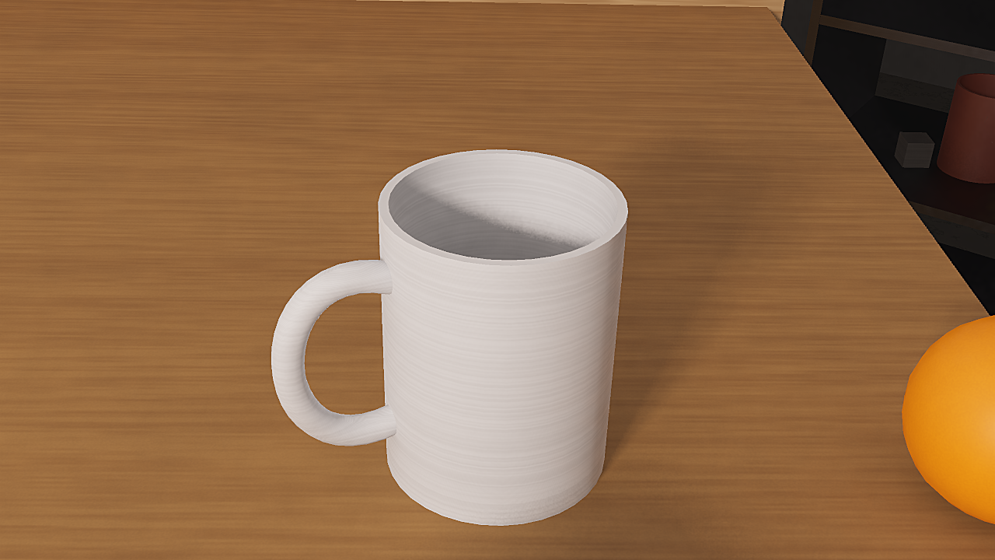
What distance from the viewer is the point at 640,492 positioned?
375 millimetres

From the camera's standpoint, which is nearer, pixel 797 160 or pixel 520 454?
pixel 520 454

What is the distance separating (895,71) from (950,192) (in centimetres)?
212.1

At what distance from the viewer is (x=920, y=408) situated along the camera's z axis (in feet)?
1.165

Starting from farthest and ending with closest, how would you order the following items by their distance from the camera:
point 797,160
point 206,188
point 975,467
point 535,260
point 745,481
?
1. point 797,160
2. point 206,188
3. point 745,481
4. point 975,467
5. point 535,260

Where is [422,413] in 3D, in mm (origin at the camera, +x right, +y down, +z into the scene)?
(-23, 41, 347)

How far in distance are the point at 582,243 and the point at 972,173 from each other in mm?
1125

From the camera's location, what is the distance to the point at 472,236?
38.7 cm

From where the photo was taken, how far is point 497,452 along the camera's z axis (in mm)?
345

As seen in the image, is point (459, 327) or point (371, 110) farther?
point (371, 110)

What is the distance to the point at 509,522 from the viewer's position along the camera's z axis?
0.360 metres

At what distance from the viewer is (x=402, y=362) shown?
0.345m

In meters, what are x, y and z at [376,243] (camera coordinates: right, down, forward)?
(-0.055, -0.016, 0.513)

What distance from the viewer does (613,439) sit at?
1.307 feet

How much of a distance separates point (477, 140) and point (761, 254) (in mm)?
176

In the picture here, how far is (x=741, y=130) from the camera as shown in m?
0.633

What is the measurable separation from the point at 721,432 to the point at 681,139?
10.00 inches
